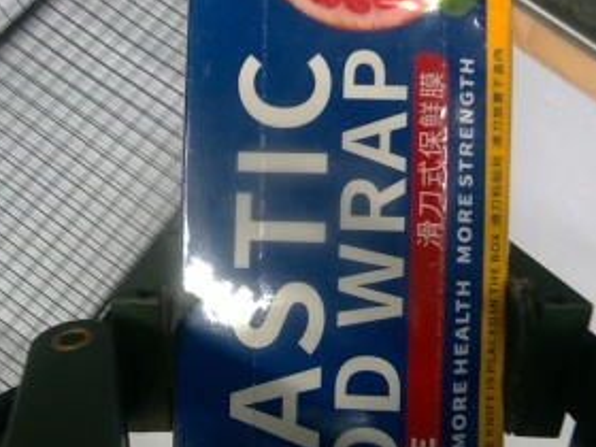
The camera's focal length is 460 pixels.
Relative to the camera, the surface at (167, 158) is deeper than the plastic wrap box @ (341, 235) by 24 cm.
The surface at (437, 171) lies at roughly 7 cm from the camera.
The surface at (379, 3) sits 7 cm from the camera.
